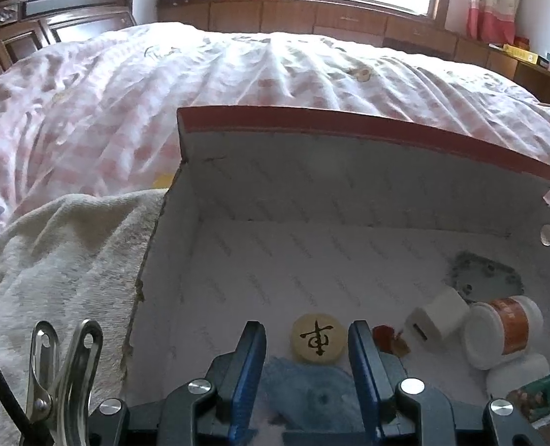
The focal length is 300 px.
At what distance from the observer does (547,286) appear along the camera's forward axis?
0.537 feet

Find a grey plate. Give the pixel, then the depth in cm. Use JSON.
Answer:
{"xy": [486, 278], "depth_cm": 18.1}

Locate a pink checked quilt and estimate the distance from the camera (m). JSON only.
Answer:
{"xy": [309, 69], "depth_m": 0.393}

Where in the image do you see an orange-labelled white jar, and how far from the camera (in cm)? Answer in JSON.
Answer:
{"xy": [503, 327], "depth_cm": 11.9}

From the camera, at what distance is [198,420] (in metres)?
0.065

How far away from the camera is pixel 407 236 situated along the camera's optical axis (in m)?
0.213

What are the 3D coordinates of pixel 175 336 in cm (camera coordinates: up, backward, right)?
(-6.3, -15.9, -5.8)

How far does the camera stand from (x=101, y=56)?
1.721 feet

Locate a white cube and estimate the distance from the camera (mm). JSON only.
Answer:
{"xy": [436, 322], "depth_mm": 140}

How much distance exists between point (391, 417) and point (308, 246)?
14.7cm

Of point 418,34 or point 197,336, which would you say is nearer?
point 197,336

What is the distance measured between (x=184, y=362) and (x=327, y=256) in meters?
0.113

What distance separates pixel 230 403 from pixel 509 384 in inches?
6.35

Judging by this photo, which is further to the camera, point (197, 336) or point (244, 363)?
point (197, 336)

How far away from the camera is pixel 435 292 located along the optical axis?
7.08 inches

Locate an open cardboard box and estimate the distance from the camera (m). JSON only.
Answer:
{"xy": [358, 167], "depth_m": 0.181}

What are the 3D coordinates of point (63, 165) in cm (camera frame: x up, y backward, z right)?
(7.1, -27.9, -24.1)

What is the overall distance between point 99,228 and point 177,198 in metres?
0.096

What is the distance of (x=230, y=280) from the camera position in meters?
0.187

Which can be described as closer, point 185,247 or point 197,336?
point 197,336

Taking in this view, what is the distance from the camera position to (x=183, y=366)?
0.484 feet

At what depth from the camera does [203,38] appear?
0.932 m
